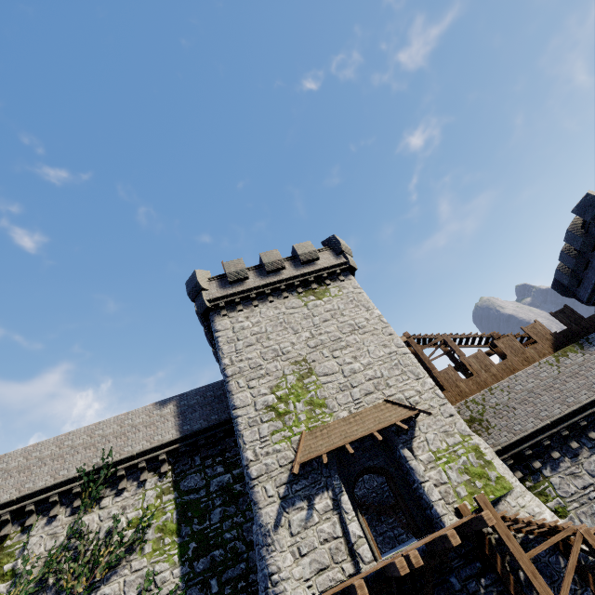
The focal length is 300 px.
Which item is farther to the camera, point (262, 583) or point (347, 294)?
point (347, 294)

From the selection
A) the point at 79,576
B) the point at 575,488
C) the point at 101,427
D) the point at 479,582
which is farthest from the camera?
the point at 101,427

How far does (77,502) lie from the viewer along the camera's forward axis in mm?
14180

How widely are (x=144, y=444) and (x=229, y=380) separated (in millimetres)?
5672

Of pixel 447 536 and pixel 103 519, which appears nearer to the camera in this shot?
pixel 447 536

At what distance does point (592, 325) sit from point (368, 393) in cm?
1401

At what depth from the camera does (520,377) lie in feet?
52.3

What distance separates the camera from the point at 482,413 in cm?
1544

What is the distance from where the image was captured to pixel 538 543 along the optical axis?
1030 cm

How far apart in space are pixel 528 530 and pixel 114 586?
16078 mm

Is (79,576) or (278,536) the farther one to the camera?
(79,576)

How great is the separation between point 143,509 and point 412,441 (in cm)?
1287

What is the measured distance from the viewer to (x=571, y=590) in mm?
9375

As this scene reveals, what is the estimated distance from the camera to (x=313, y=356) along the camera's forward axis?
1603 centimetres

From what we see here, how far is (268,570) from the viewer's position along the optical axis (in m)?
10.2

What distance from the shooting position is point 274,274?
65.6ft

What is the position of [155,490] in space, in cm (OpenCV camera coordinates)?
(-694, 944, 1456)

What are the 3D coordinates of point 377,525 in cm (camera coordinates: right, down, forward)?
(468, 1327, 1730)

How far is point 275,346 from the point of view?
1658 centimetres

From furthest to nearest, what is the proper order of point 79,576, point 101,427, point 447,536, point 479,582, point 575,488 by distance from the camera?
point 101,427, point 575,488, point 79,576, point 479,582, point 447,536

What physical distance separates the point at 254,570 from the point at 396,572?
682cm

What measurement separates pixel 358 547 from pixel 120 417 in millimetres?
13674

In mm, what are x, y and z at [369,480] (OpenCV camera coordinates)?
(4575, 11600, 18891)
